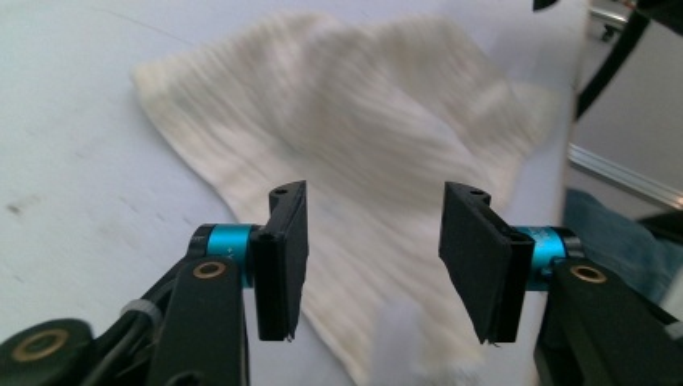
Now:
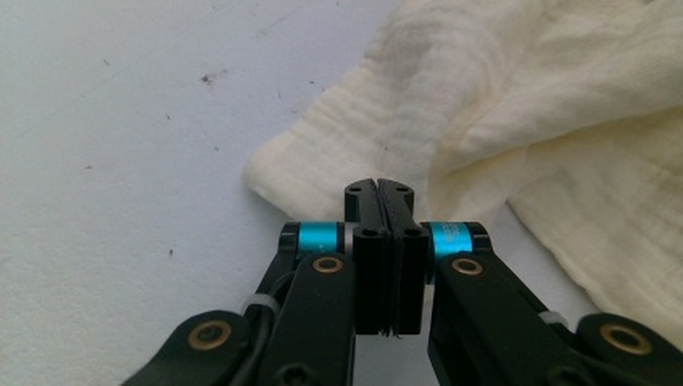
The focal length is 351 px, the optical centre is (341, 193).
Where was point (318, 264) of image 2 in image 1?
on the gripper
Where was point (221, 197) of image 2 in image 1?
hidden
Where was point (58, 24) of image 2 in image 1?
out of view
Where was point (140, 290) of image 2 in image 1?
out of view
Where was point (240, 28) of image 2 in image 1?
[68, 158]
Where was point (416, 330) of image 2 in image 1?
on the gripper
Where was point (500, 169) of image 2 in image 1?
hidden
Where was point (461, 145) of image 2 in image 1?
hidden
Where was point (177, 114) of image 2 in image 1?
out of view
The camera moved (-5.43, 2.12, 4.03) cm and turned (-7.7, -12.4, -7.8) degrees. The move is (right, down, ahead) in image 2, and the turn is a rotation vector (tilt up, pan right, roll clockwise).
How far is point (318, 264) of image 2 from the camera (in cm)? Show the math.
Match in image 1: it moves with the camera, so can't triangulate
Depth by eye ≈ 7.2 cm
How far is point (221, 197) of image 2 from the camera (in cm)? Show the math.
Match in image 1: hidden, so can't triangulate
Depth by eye ≈ 14.1 cm
